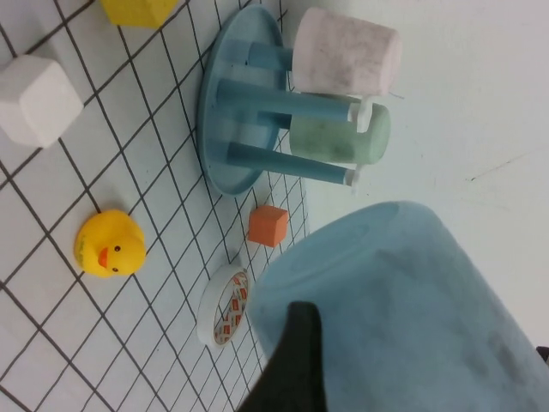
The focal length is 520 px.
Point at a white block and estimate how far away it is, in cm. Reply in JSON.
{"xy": [37, 99], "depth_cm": 26.2}
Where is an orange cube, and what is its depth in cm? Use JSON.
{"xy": [268, 226], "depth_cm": 62.1}
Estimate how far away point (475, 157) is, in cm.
65.2
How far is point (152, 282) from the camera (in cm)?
45.2
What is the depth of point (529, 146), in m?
0.610
